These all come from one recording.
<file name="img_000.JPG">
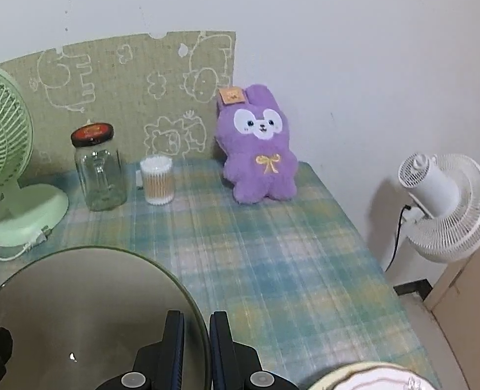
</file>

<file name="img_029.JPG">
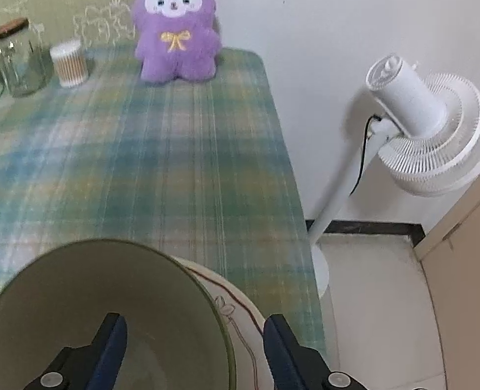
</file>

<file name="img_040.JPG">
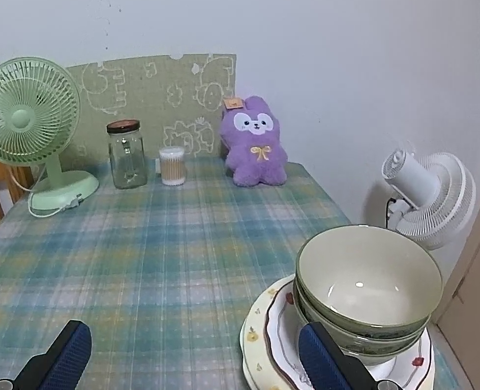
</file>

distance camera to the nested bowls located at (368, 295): 25.1 cm.
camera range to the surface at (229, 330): 31.1 cm.
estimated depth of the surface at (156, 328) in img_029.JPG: 12.7 cm.
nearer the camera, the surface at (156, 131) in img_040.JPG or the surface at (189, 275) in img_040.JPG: The surface at (189, 275) in img_040.JPG.
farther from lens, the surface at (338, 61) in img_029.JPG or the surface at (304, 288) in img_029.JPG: The surface at (338, 61) in img_029.JPG.
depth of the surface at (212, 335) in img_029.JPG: 10.5 cm.
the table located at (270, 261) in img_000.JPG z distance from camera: 42.7 cm.
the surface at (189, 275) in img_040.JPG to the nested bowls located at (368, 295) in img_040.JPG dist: 23.6 cm.
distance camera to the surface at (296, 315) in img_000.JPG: 35.2 cm.
